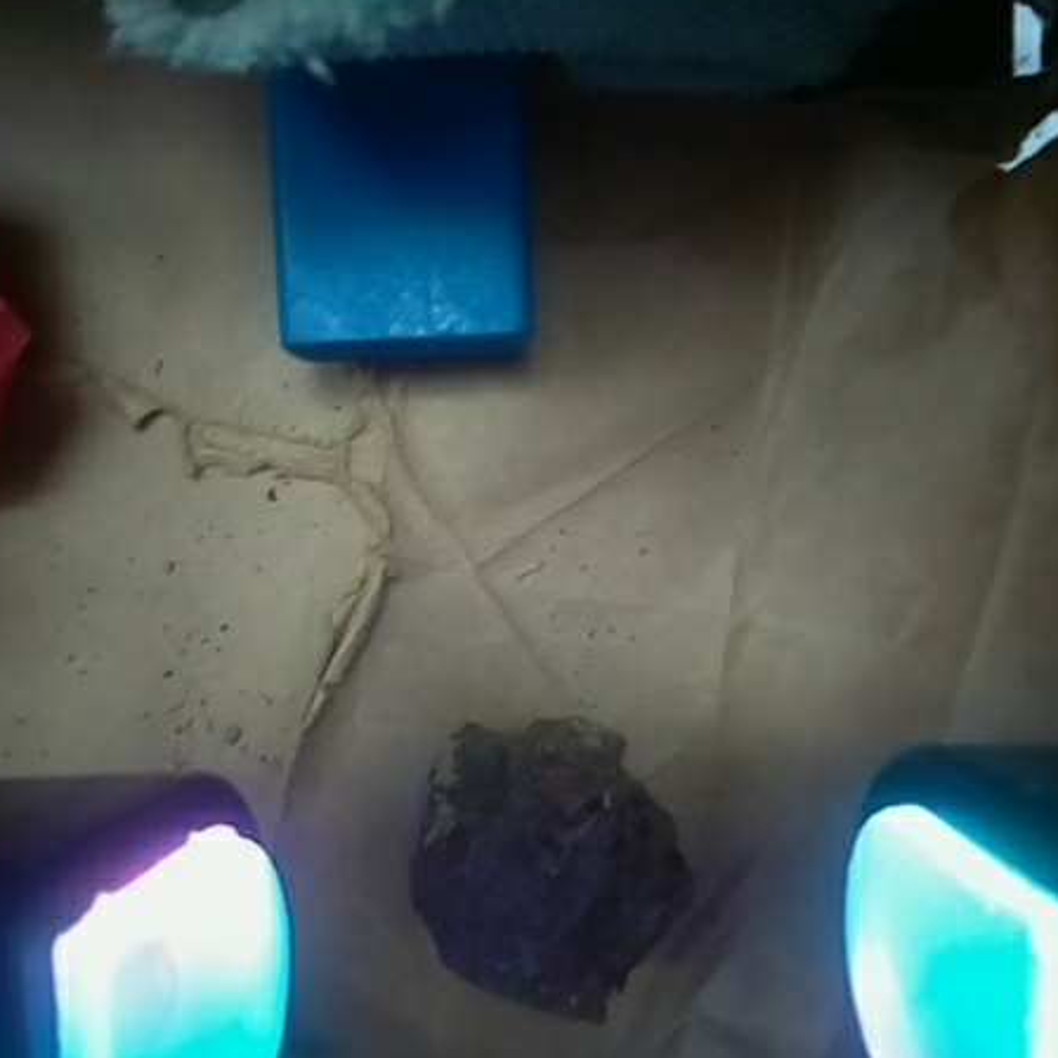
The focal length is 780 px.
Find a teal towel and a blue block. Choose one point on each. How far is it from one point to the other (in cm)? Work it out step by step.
Teal towel: at (754, 31), depth ~ 9.3 cm
Blue block: at (402, 218), depth ~ 9.0 cm
Gap across the image ~ 5.0 cm
Depth gap = 9.3 - 9.0 = 0.3 cm
Distance = sqrt(gap across the image**2 + depth gap**2) = sqrt(5.0**2 + 0.3**2) = 5.0 cm
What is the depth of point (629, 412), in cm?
11.4
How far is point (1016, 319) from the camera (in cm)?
10.1
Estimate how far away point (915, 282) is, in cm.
10.5
